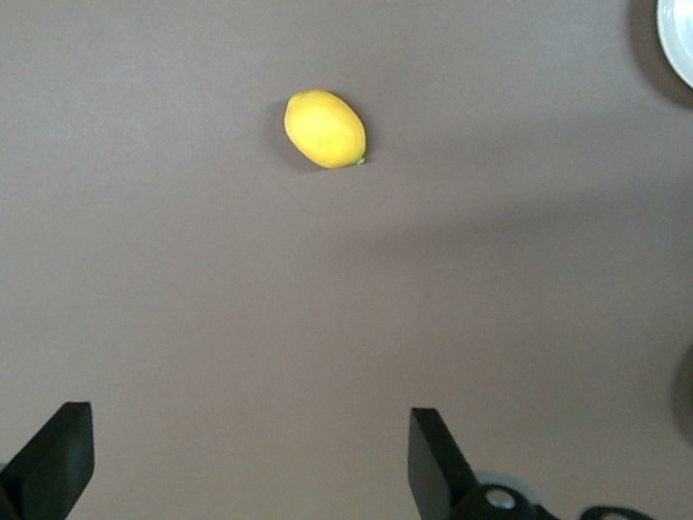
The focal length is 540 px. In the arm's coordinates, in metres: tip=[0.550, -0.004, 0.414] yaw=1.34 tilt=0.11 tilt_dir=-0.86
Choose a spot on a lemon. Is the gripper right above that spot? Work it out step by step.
Lemon: pixel (323, 126)
Where the gripper would land: (301, 220)
Offset right in the picture ≈ 0.023 m
Offset up in the picture ≈ 0.098 m
Picture right, in the arm's axes = (cos(yaw), sin(yaw)) = (cos(1.34), sin(1.34)) = (0.229, 0.973)
Picture up, in the arm's axes = (-sin(yaw), cos(yaw)) = (-0.973, 0.229)
Move = offset right * picture right + offset up * picture up = 0.023 * (0.229, 0.973) + 0.098 * (-0.973, 0.229) = (-0.090, 0.045) m
New position = tip + move = (0.550, -0.004) + (-0.090, 0.045) = (0.460, 0.041) m
Distance to move = sqrt((-0.090)^2 + 0.045^2) = 0.101 m
Lined up (within 0.02 m)? 0.101 >= 0.02, so no
